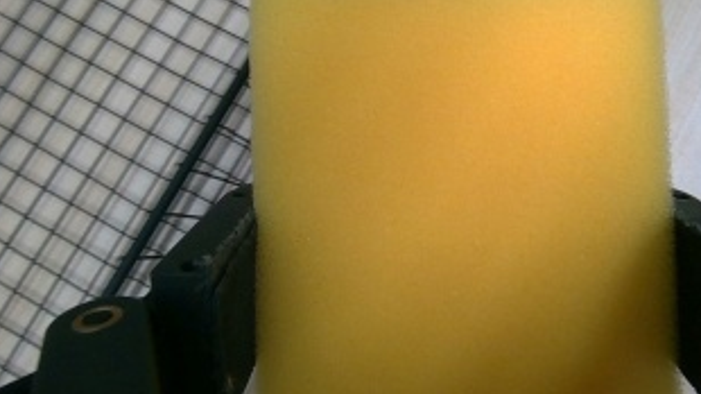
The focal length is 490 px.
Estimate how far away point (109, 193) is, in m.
0.196
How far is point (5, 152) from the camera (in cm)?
19.8
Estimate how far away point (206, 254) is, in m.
0.065
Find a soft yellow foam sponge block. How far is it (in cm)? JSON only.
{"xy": [460, 161], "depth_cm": 7.2}
